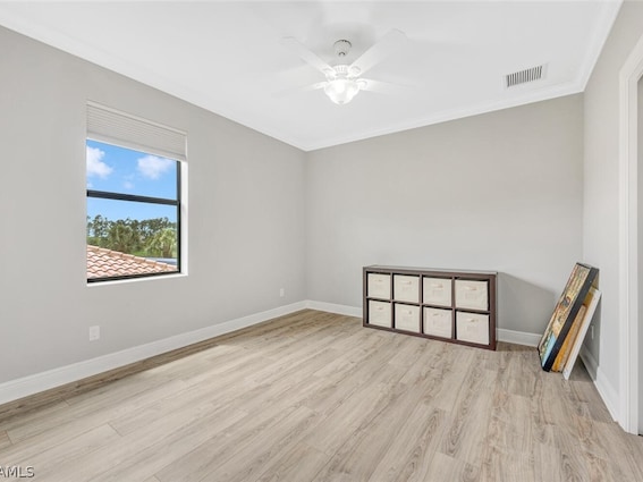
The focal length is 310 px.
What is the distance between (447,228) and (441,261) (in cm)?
40

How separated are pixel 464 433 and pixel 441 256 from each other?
2.26 metres

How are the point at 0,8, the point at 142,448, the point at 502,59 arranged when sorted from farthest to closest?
1. the point at 502,59
2. the point at 0,8
3. the point at 142,448

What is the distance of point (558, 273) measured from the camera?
3.15 m

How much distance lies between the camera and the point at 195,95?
321 cm

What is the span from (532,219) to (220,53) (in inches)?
133

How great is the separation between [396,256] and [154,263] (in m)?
2.85

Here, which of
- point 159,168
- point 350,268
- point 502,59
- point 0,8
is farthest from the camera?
point 350,268

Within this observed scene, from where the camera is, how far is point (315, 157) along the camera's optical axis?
15.9ft

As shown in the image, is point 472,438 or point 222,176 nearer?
point 472,438

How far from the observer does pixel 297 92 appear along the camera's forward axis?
3189 mm

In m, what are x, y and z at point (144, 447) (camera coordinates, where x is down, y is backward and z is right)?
(1.13, -1.69, -0.97)

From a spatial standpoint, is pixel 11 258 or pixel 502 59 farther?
pixel 502 59

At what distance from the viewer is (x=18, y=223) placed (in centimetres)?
215

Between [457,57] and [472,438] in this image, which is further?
[457,57]

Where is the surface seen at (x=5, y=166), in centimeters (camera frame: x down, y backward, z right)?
(-51, -209, -217)

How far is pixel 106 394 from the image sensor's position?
7.32 ft

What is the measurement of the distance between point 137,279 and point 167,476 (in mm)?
1862

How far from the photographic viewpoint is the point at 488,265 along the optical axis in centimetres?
352

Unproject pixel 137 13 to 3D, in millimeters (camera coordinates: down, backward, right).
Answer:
(-1535, -2077, -1238)

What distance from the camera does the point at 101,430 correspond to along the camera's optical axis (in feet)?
5.98

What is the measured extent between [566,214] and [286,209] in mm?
3282

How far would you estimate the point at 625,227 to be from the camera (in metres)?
1.85
